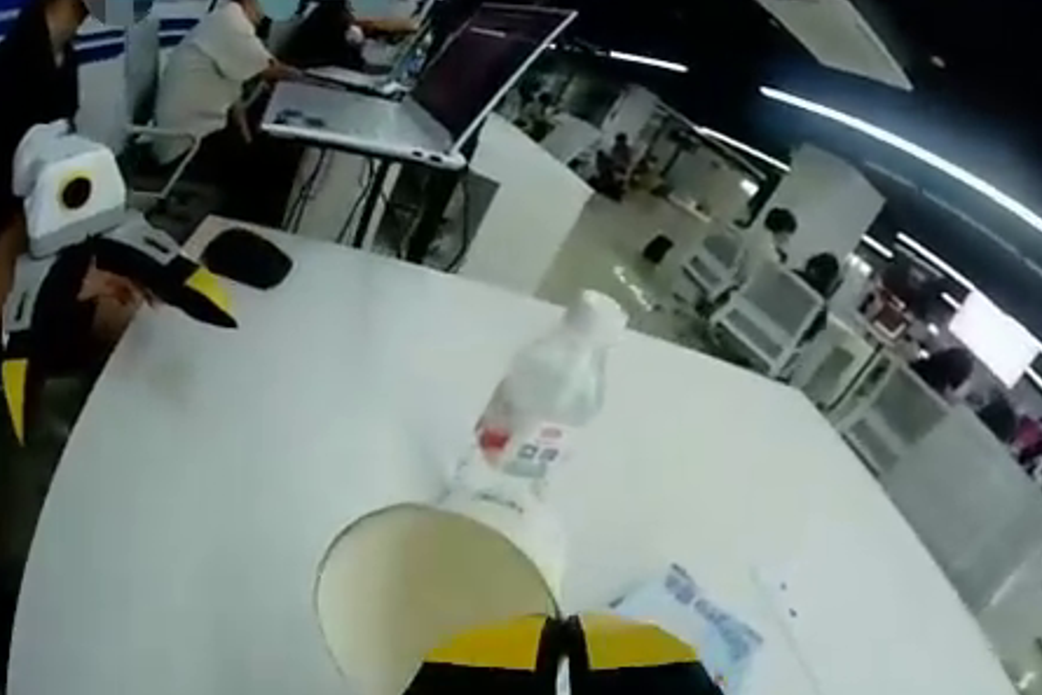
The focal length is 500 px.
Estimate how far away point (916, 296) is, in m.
3.078
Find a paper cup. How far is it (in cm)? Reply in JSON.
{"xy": [417, 574], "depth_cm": 12.0}
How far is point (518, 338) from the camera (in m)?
0.591
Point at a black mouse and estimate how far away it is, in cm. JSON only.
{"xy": [240, 256], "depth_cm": 40.8}
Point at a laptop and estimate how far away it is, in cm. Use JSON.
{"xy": [427, 127], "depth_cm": 62.0}
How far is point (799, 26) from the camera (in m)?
2.612
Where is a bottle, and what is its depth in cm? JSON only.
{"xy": [546, 396], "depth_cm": 27.3}
